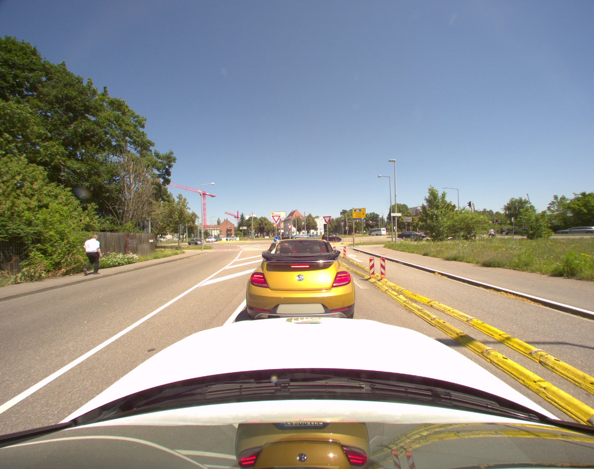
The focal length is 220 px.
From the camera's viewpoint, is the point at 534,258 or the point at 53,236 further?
the point at 53,236

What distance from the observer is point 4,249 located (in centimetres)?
850

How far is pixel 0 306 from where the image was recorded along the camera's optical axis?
5.77m

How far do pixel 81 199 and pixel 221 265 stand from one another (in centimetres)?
1181

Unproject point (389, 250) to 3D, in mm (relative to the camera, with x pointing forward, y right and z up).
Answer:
(17134, 6765, -1344)

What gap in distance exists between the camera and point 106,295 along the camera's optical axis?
6484 mm

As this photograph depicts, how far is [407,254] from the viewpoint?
45.8 feet

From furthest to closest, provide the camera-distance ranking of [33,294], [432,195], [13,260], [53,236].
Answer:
[432,195] → [53,236] → [13,260] → [33,294]

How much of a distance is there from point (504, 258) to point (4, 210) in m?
21.1

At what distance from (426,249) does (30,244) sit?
1892cm

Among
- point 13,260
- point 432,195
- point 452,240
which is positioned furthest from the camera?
point 432,195

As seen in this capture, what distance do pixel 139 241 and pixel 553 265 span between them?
21936 mm

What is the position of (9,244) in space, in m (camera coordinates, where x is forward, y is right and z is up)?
(8.63, -11.35, -0.42)

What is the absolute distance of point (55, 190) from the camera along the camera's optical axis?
40.2 ft

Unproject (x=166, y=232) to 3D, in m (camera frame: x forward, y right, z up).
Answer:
(40.83, -24.69, 0.11)

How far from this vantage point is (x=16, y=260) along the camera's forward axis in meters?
8.86

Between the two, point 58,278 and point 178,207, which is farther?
point 178,207

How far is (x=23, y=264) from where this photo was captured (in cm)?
891

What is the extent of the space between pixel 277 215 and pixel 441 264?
1860cm

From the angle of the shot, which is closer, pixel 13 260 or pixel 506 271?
pixel 506 271

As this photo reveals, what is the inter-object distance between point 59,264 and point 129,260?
355 centimetres

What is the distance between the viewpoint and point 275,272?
3506 millimetres

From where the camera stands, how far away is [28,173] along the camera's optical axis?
11.3 metres
